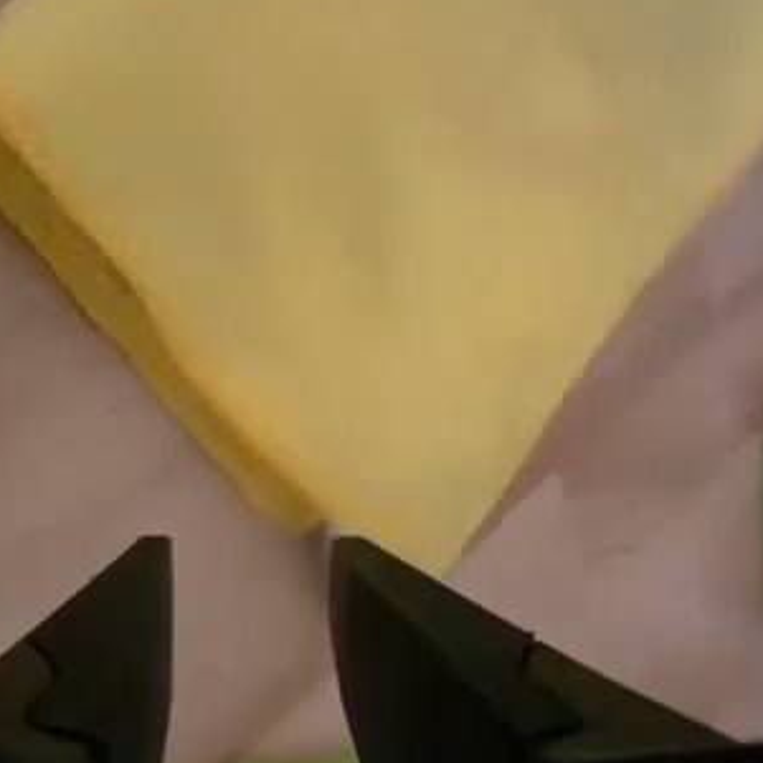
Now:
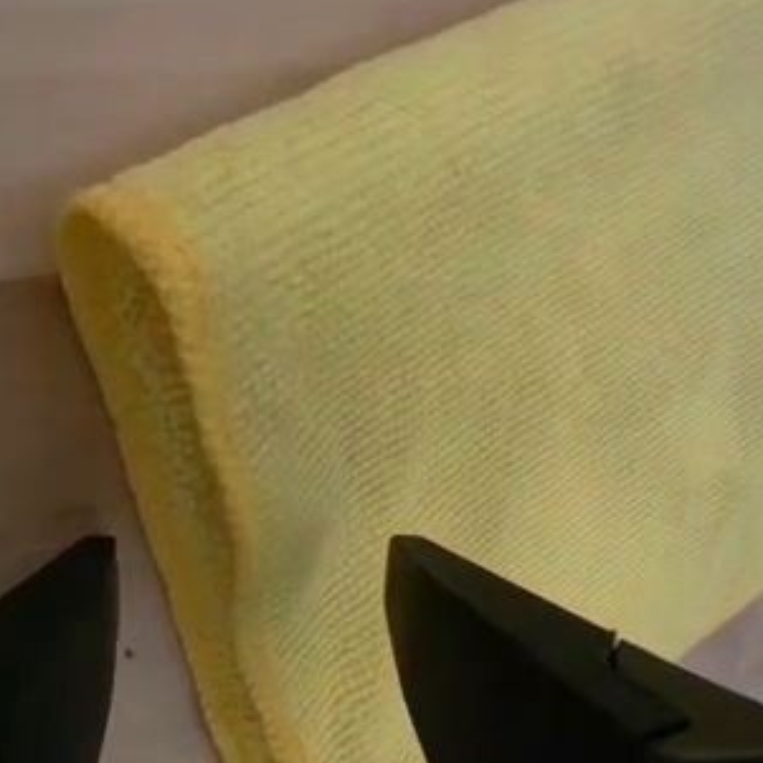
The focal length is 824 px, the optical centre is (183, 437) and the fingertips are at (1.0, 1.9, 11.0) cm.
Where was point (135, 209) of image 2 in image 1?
out of view
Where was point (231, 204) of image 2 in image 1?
[37, 55]
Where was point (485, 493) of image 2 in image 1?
[355, 211]
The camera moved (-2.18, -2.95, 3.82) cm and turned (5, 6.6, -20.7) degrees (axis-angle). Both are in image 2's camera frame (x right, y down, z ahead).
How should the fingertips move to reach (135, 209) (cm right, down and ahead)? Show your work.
In image 1: out of view, so can't triangulate
Depth by eye ≈ 9.1 cm
Right of the camera = (x - centre x) · depth / focal length = (135 - 183) · 9.1 / 824 = -0.5 cm
Down from the camera = (y - centre y) · depth / focal length = (209 - 437) · 9.1 / 824 = -2.5 cm
Offset = (right, down, depth) - fingertips = (-0.5, -2.5, 9.1) - (1.0, 1.9, 11.0) = (-1.5, -4.4, -1.9) cm
Between the fingers? no
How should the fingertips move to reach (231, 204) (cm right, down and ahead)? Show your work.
In image 1: (37, 55)
Lens distortion: small
Without the rotation = (37, 55) rotated by (-5, -6.6, 20.7) degrees = (77, 90)
Shift in x = 77 - 231 = -154 px
Pixels from centre = 77 - 183 = -106 px
Depth = (focal length · move right - pixels from centre · move ahead) / shift = (824 · (-2.18) - (-106) · 3.82) / (-154) = (-1796.32 - (-404.92)) / (-154) = -1391.4 / (-154) = 9.0 cm
Right of the camera = (x - centre x) · depth / focal length = (231 - 183) · 9.0 / 824 = 0.5 cm
Down from the camera = (y - centre y) · depth / focal length = (204 - 437) · 9.0 / 824 = -2.5 cm
Offset = (right, down, depth) - fingertips = (0.5, -2.5, 9.0) - (1.0, 1.9, 11.0) = (-0.5, -4.4, -2.0) cm
Between the fingers? no
